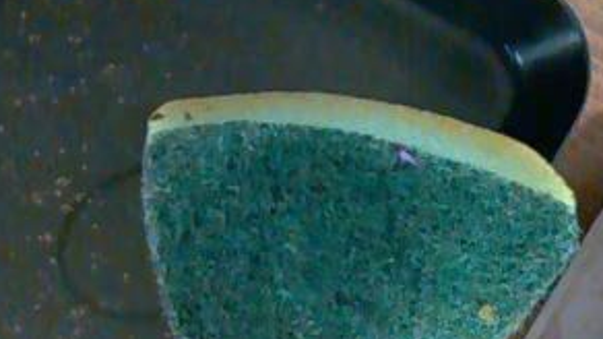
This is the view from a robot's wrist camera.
Q1. Say the depth of pixel column 302, row 335. Measure in m.
A1. It's roughly 0.084 m from the lens.

Q2. Check which of pixel column 593, row 296 and pixel column 422, row 238 is farther from the camera.
A2. It would be pixel column 593, row 296.

Q3. Taking depth into account, what's the distance between pixel column 83, row 191 and pixel column 81, row 323 (m)?
A3. roughly 0.043 m

Q4. Estimate how far from the lens pixel column 77, row 145 is. Measure in m.
A4. I'd estimate 0.217 m.

